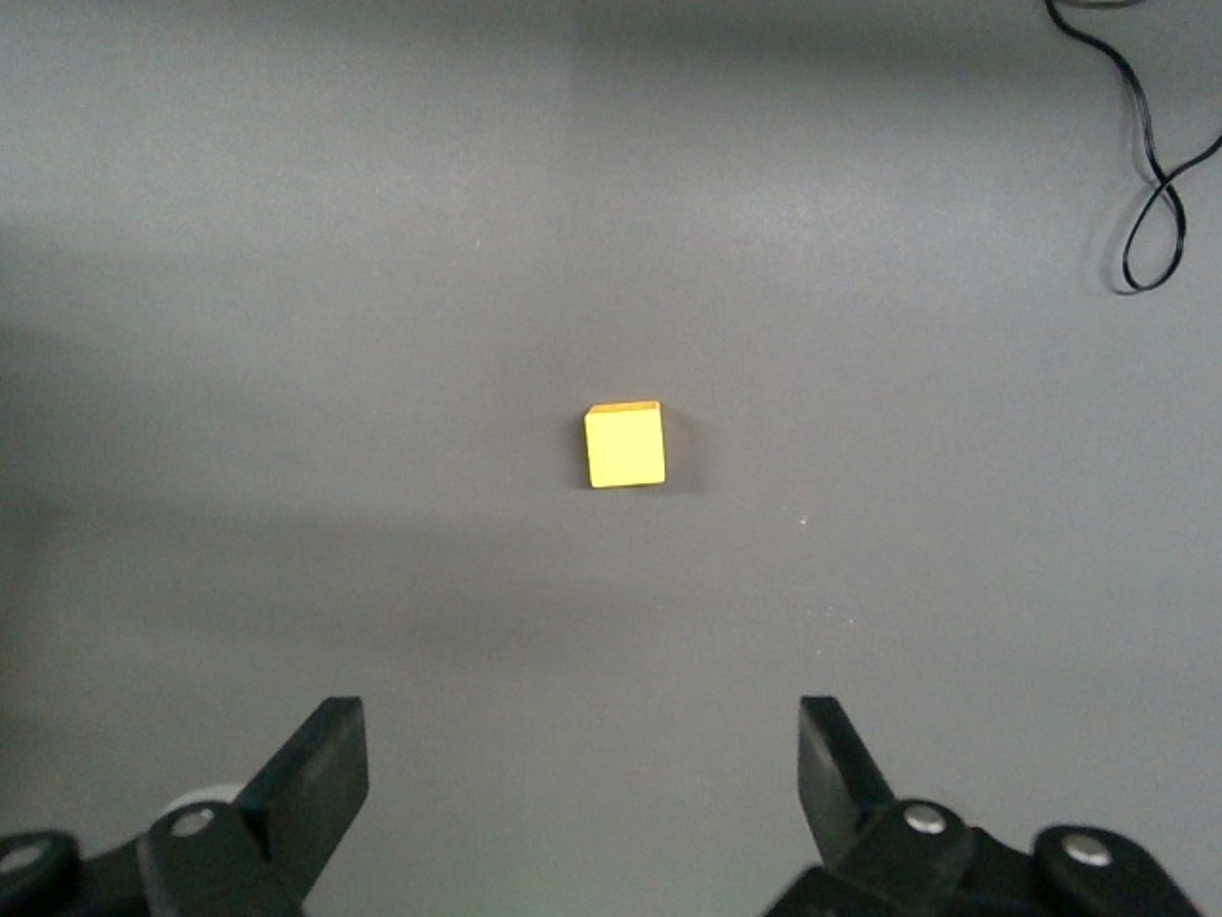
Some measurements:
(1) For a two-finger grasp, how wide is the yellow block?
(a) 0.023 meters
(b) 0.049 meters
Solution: b
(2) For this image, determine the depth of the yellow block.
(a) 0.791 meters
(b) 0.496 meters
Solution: b
